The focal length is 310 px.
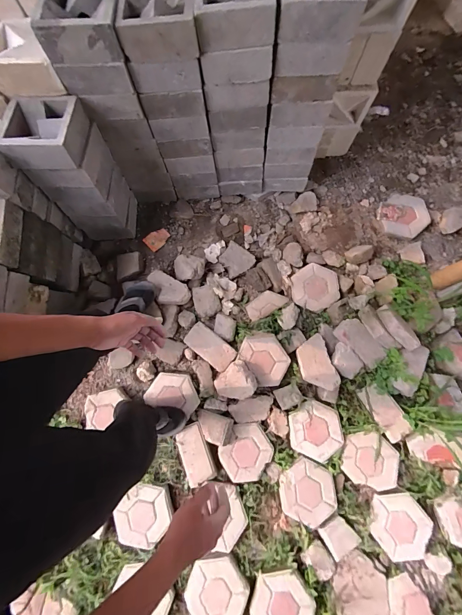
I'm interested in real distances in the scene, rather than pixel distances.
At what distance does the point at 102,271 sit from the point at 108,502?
94.4 centimetres

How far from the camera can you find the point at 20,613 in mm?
1142

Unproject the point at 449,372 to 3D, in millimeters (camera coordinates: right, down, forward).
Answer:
(895, 249, 1328)

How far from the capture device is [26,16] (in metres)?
0.747

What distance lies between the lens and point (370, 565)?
1.216 m

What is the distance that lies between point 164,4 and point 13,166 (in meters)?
0.610

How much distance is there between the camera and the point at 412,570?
120.8 centimetres

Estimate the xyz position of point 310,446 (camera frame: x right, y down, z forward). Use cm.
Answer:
(30.5, 51.6, 126.7)

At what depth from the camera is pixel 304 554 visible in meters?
1.218

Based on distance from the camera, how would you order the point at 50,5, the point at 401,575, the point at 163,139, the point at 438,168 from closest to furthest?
the point at 50,5
the point at 163,139
the point at 401,575
the point at 438,168

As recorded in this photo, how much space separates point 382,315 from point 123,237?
114.6cm

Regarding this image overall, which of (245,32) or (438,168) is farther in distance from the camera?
(438,168)

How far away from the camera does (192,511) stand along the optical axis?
0.537m

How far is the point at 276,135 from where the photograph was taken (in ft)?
3.529

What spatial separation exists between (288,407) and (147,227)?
0.991 metres

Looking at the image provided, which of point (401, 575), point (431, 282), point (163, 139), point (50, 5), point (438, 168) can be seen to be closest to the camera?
point (50, 5)

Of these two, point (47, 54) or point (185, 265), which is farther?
point (185, 265)

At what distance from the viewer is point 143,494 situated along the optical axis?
4.003ft

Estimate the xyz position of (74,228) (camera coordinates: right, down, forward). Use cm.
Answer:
(-65.6, -34.2, 124.3)

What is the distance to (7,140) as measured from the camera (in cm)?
78.3

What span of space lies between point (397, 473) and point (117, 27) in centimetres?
164.7

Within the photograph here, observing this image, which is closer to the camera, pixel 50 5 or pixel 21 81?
pixel 50 5

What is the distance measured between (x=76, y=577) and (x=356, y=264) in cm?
158.9
